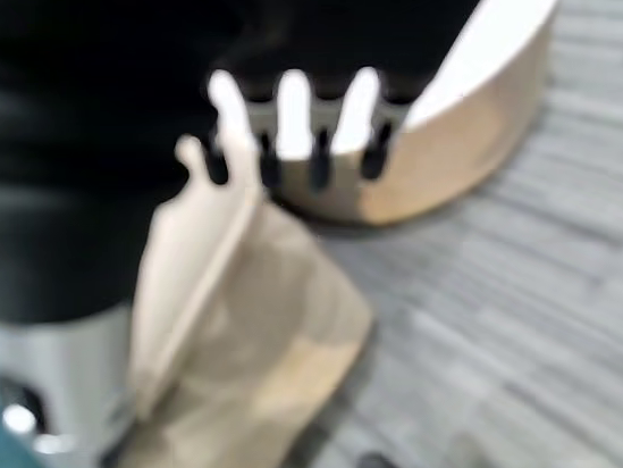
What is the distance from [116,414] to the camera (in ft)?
0.541

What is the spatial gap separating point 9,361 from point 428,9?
157 mm

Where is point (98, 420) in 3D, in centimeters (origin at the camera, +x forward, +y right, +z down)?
(15.7, -9.6, 8.4)

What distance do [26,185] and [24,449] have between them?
0.797ft

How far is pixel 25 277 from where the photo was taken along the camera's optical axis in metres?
0.087

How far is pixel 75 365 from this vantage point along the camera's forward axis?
0.128 meters

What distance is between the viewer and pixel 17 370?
0.121 m

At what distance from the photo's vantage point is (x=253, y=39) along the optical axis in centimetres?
6.8

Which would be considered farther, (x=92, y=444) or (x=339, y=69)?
(x=92, y=444)

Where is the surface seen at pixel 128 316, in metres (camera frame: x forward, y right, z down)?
(0.134, -0.070, 0.031)

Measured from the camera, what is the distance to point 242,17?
0.201 ft

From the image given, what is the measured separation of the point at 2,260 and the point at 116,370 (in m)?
0.089

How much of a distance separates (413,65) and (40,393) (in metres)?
0.166

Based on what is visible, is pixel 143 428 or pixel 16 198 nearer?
pixel 16 198

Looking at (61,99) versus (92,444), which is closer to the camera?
(61,99)

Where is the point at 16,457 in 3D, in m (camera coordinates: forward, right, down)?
(0.210, -0.181, 0.137)

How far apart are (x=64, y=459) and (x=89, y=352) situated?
0.259 ft

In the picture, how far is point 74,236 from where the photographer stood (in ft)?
0.244

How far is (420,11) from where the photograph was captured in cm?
6.7

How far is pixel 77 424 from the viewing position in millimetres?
150

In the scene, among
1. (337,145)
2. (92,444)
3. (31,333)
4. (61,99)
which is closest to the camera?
(61,99)

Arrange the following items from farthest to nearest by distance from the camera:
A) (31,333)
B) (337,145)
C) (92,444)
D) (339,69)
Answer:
1. (337,145)
2. (92,444)
3. (31,333)
4. (339,69)

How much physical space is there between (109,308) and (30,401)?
54 millimetres
